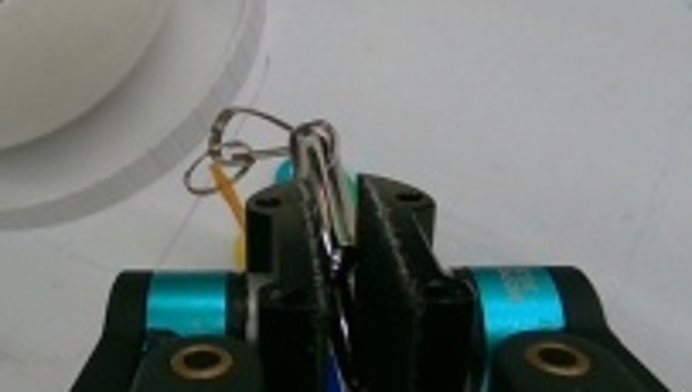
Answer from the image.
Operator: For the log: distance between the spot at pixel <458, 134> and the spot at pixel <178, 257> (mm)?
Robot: Estimated: 98 mm.
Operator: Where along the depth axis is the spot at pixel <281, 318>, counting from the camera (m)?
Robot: Estimated at 0.08 m.
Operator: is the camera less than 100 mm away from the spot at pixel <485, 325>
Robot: yes
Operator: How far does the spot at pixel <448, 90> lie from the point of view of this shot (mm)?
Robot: It's 252 mm away.
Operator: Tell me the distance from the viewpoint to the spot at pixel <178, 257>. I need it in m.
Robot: The depth is 0.24 m.
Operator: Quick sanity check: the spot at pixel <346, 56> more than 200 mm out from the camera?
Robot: yes
